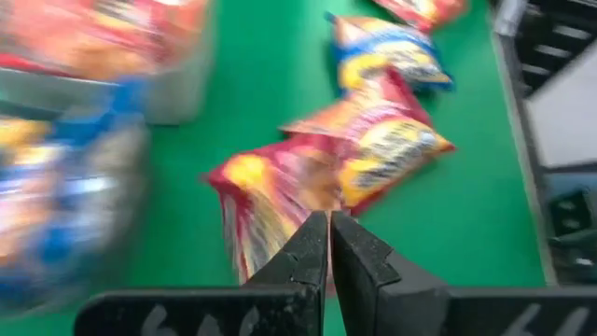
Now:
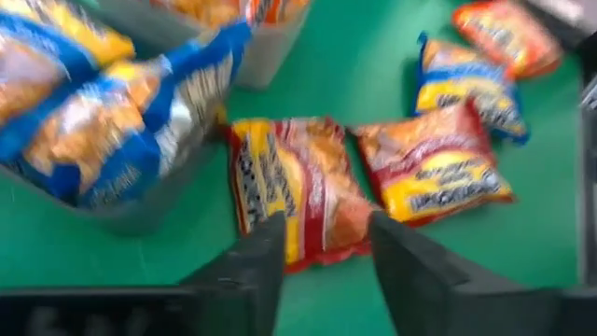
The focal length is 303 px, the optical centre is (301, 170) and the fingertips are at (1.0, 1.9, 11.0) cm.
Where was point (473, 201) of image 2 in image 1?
[417, 160]
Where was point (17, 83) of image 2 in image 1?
out of view
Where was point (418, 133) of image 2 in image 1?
[348, 114]
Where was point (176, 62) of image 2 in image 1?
[78, 136]
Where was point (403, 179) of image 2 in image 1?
[347, 163]
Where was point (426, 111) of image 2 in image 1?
[351, 87]
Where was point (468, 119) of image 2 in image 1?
[392, 86]
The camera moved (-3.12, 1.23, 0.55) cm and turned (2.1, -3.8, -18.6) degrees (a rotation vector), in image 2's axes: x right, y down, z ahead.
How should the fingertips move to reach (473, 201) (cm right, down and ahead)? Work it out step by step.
Same point in image 1: (417, 160)
Lens distortion: small
With the camera's turn undone = (417, 160) rotated by (-2.1, 3.8, 18.6) degrees = (436, 213)
Shift in x = 436 - 473 = -37 px
Pixels from centre = 436 - 301 = 135 px
Depth = (focal length * move right - pixels from centre * move ahead) / shift = (303 * (-3.12) - 135 * 0.55) / (-37) = (-945.36 - 74.25) / (-37) = -1019.61 / (-37) = 27.6 cm
Right of the camera = (x - centre x) * depth / focal length = (473 - 301) * 27.6 / 303 = 15.7 cm
Down from the camera = (y - centre y) * depth / focal length = (201 - 170) * 27.6 / 303 = 2.8 cm
Offset = (right, down, depth) - fingertips = (15.7, 2.8, 27.6) - (1.0, 1.9, 11.0) = (14.7, 0.9, 16.6) cm
Between the fingers? no
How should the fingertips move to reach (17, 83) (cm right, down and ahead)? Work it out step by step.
Same point in image 1: out of view, so can't triangulate
Depth by eye ~ 17.4 cm
Right of the camera ~ -16.5 cm
Down from the camera ~ -5.1 cm
Offset = (right, down, depth) - fingertips = (-16.5, -5.1, 17.4) - (1.0, 1.9, 11.0) = (-17.5, -7.0, 6.4) cm
Between the fingers? no
